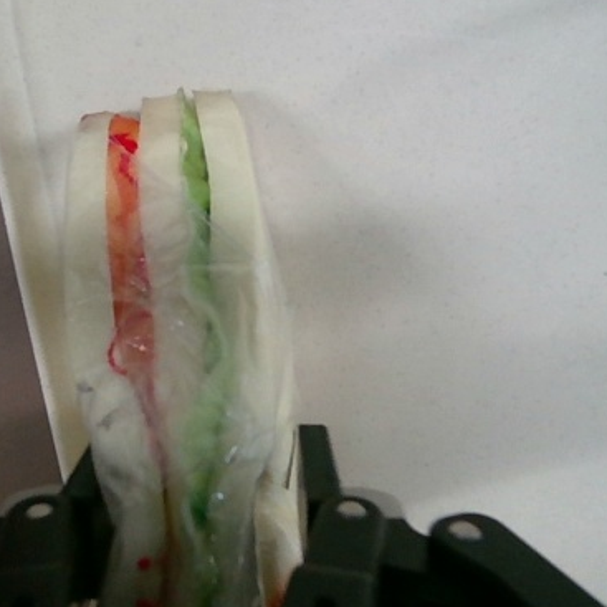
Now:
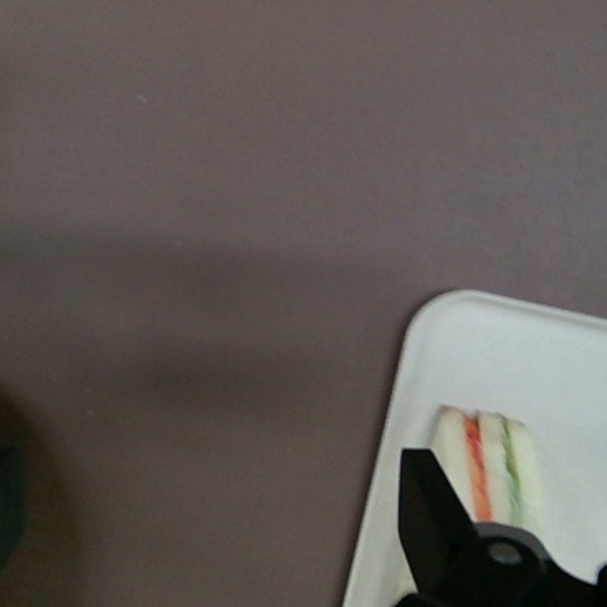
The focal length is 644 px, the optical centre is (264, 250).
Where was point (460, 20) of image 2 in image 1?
out of view
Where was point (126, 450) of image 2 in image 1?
out of view
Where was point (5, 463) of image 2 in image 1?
on the gripper
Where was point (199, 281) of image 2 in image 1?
out of view
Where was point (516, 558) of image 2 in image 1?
on the gripper
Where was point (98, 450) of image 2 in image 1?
out of view
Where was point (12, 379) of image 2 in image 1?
out of view
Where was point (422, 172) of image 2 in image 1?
out of view
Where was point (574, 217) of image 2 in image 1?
out of view
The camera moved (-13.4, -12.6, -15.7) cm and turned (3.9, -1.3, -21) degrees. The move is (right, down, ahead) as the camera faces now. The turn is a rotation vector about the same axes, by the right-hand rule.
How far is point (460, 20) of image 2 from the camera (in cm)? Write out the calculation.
Match in image 1: out of view, so can't triangulate
Estimated depth ≈ 35.1 cm
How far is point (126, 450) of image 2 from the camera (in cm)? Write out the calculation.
Match in image 1: out of view, so can't triangulate
Estimated depth ≈ 39.7 cm
